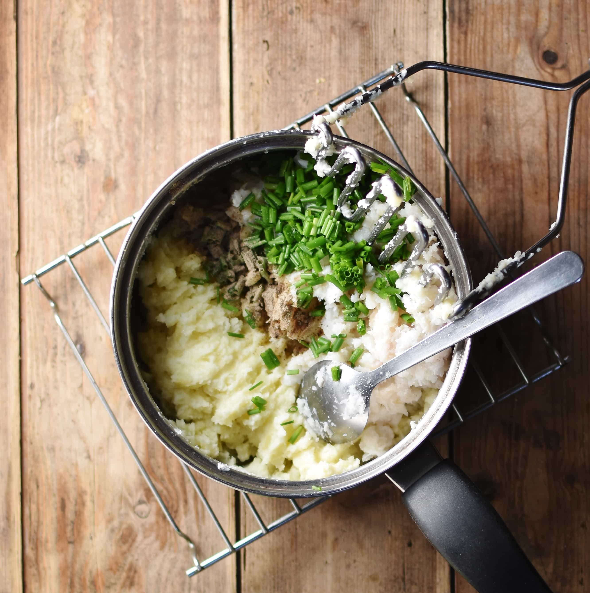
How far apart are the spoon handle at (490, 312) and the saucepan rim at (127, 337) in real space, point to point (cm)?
It's about 20.1 centimeters.

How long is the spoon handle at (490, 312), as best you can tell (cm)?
12.5 centimeters, roughly.

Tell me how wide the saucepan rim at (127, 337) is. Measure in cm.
20.3 centimeters, roughly.

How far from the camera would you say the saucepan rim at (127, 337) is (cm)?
Its depth is about 48.4 centimeters.

